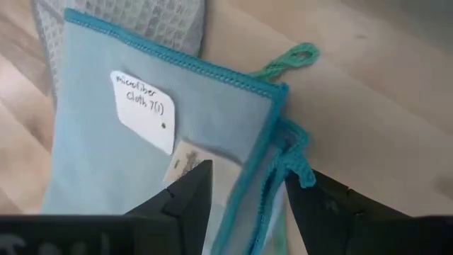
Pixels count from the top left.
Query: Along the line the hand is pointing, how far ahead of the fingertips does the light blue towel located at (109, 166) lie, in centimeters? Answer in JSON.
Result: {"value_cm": 4.7}
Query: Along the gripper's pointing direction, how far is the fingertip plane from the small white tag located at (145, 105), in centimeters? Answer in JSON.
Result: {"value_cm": 3.8}
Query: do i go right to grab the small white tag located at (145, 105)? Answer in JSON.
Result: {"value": false}
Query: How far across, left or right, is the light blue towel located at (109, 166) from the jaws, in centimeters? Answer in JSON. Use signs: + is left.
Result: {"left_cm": 9.5}
